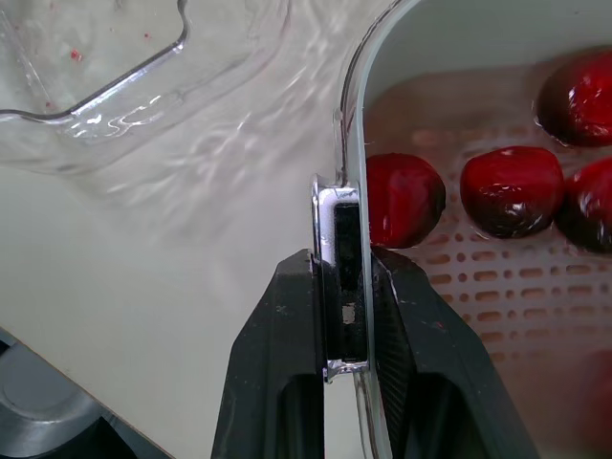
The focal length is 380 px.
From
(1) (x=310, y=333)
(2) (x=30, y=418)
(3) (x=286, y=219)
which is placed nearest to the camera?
(1) (x=310, y=333)

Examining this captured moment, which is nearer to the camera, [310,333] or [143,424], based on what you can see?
[310,333]

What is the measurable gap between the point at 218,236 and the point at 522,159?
4.70 inches

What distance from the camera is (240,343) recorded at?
0.212 feet

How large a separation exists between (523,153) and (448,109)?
0.031 metres

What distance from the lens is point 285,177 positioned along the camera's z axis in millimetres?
164

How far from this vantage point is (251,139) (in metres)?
0.165

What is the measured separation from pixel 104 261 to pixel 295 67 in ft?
0.396

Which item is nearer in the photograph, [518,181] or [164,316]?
[518,181]

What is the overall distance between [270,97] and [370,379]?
0.418ft

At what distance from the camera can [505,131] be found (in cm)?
13.4

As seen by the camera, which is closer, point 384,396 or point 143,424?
point 384,396

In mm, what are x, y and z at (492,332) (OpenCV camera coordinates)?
(67, 36, 133)

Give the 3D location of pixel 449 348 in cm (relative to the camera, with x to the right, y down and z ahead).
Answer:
(2.4, 1.9, 6.2)

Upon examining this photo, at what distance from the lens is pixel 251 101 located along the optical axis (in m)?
0.165

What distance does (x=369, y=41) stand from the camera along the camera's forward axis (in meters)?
0.086

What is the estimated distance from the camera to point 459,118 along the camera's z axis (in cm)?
13.4

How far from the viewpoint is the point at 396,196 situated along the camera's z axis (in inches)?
4.47

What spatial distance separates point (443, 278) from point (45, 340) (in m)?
0.174

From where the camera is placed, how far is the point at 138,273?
0.168 metres

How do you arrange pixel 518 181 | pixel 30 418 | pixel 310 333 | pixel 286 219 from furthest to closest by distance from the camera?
pixel 30 418
pixel 286 219
pixel 518 181
pixel 310 333

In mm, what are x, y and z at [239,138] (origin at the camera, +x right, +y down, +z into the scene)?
(-29, -41, 166)
